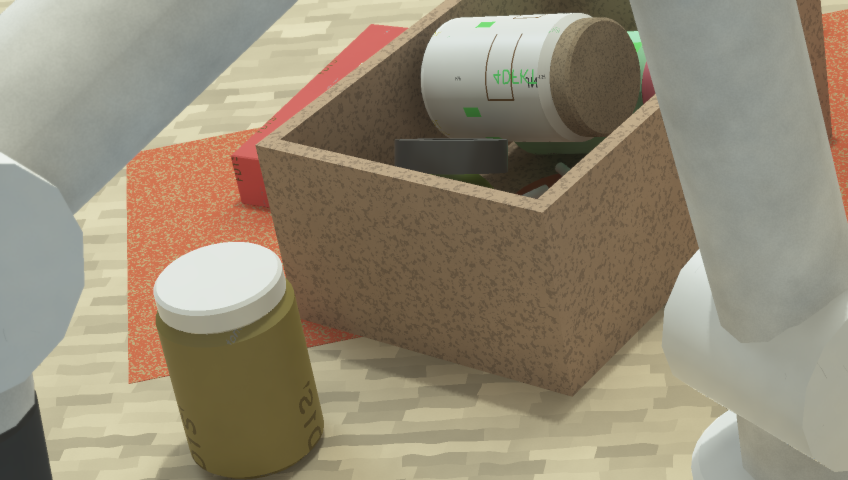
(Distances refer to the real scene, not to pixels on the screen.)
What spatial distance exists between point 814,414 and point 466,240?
0.881ft

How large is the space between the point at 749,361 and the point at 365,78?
38.9cm

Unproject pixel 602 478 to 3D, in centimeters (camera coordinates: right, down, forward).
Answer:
(9.3, 12.5, 124.4)

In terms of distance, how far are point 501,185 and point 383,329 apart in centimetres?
17.2

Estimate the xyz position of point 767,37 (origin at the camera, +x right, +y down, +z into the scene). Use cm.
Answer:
(14.5, -8.6, 100.7)

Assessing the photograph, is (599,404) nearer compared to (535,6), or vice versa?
(599,404)

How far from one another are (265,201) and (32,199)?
72.7cm

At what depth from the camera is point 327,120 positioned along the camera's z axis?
4.572 ft

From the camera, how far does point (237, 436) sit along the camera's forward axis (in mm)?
1272

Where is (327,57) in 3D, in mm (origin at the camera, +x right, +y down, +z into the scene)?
(-69, -131, 1709)

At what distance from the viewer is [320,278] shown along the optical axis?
138.9cm

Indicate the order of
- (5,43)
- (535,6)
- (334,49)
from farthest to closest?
(334,49), (535,6), (5,43)

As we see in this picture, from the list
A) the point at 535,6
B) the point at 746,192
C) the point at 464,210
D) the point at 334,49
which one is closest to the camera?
the point at 746,192

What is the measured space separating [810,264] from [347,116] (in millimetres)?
407

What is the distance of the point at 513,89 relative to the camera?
138.3 centimetres

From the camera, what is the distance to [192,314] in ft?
4.059

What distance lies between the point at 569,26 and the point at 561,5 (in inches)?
7.57

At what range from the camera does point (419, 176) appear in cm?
130.0

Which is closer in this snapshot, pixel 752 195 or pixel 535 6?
pixel 752 195

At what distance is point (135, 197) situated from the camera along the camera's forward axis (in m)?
1.581

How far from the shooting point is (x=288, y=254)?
1396 millimetres

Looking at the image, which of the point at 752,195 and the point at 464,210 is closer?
the point at 752,195

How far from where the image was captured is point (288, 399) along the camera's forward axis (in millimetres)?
1273
